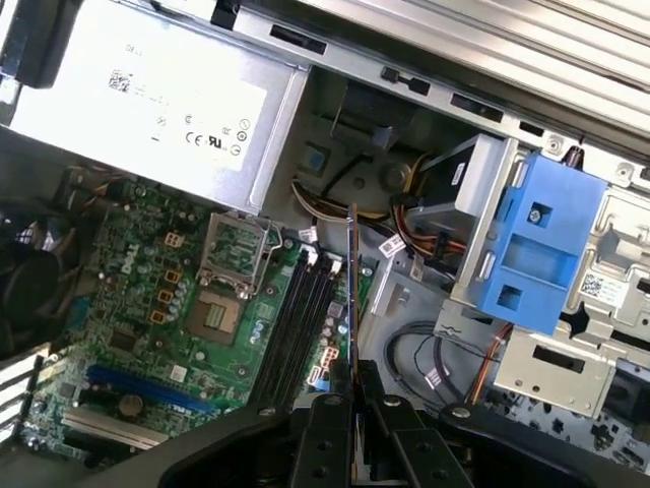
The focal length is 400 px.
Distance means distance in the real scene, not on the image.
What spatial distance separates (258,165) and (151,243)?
7.24 inches

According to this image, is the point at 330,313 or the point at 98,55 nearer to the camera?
the point at 98,55

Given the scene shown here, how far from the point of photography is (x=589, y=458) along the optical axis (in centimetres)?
8.4

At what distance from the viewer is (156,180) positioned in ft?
0.653

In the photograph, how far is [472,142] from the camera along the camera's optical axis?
210mm

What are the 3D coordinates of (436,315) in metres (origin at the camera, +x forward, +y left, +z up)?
(0.364, -0.100, -0.061)

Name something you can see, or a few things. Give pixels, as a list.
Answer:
- ram (351, 285)

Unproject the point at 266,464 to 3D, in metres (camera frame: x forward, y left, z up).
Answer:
(0.103, 0.015, -0.055)

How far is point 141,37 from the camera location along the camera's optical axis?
0.195m

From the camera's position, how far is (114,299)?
0.342 meters

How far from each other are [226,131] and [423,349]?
0.261 meters

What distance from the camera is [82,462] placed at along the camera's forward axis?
348 millimetres

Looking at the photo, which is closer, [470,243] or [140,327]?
[470,243]

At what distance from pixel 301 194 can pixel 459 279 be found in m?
0.168

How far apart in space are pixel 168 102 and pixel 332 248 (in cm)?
19.2

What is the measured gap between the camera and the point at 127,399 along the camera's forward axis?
0.340m

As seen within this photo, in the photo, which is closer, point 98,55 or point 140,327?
point 98,55

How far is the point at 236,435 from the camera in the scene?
0.095 m
